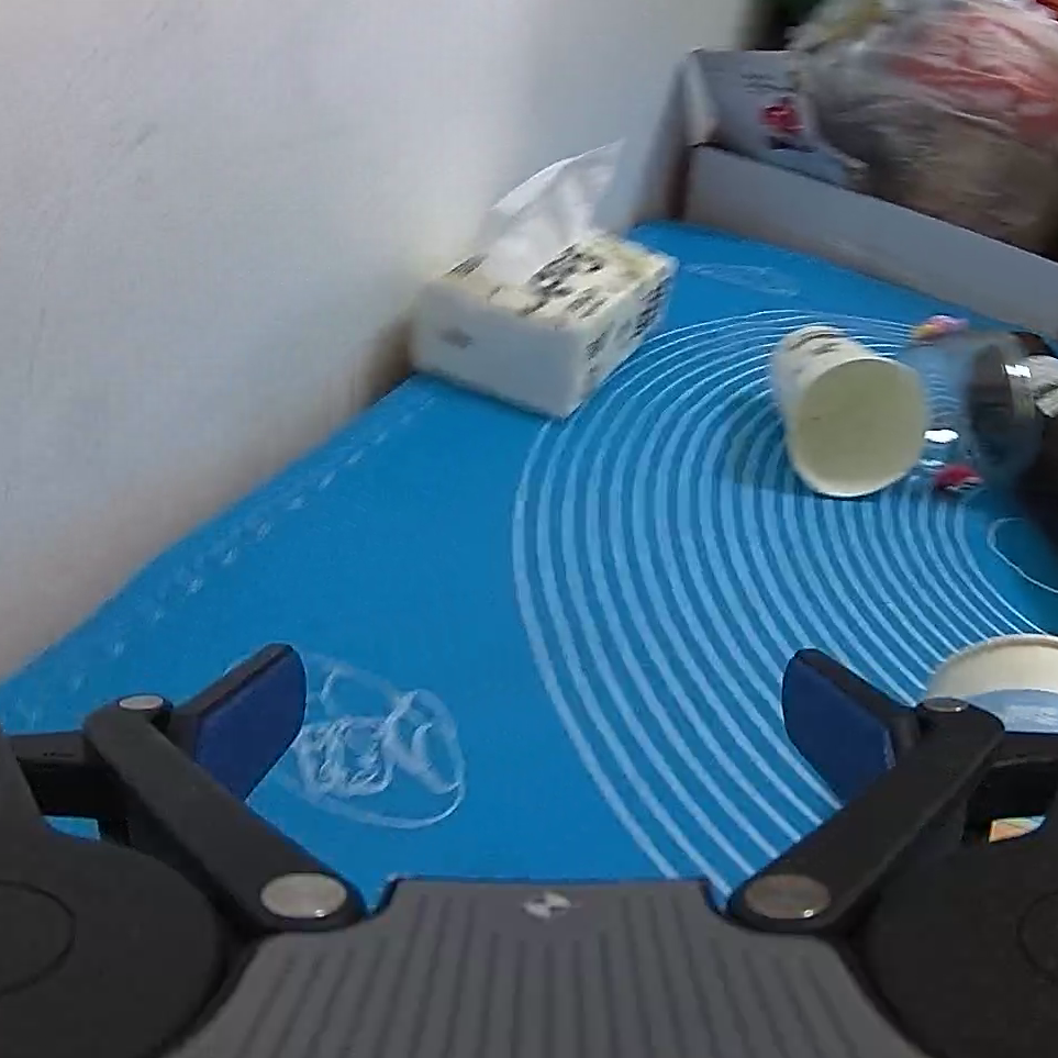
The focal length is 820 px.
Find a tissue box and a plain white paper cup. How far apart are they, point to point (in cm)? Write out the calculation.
Tissue box: at (538, 342), depth ≈ 37.2 cm
Plain white paper cup: at (850, 407), depth ≈ 35.0 cm
Difference in the image plane ≈ 14.3 cm
Depth difference = 37.2 - 35.0 = 2.2 cm
Straight-line distance = sqrt(difference in the image plane^2 + depth difference^2) = sqrt(14.3^2 + 2.2^2) = 14.5 cm
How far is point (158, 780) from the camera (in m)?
0.08
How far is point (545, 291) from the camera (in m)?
0.38
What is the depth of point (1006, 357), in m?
0.35
